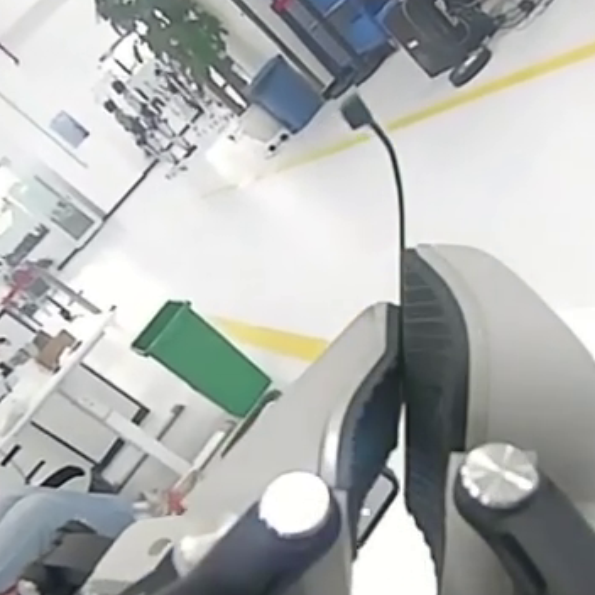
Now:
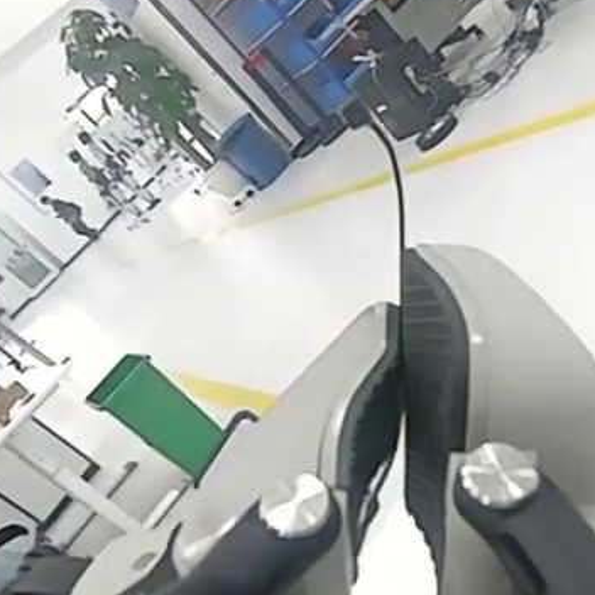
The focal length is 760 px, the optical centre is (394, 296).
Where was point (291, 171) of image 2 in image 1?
[324, 113]
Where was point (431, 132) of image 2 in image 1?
[464, 67]
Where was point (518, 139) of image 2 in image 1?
[553, 70]
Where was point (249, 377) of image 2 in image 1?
[288, 321]
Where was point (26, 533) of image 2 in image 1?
[82, 474]
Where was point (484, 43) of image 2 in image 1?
out of view
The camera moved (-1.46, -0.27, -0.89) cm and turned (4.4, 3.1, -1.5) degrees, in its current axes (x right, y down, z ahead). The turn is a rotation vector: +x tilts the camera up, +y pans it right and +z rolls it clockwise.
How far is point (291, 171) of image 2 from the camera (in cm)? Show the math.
Match in image 1: (324, 113)
Lens distortion: small
Corrected for the turn = (324, 113) rotated by (-4.4, -3.1, 1.5) degrees = (288, 171)
Parallax in x = 288 - 291 = -3 px, too small to triangulate
Depth by eye ≈ 538.0 cm
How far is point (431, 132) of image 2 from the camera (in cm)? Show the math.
Match in image 1: (464, 67)
Lens distortion: small
Corrected for the turn = (464, 67) rotated by (-4.4, -3.1, 1.5) degrees = (427, 131)
Parallax in x = 427 - 431 = -4 px, too small to triangulate
Depth by eye ≈ 385.6 cm
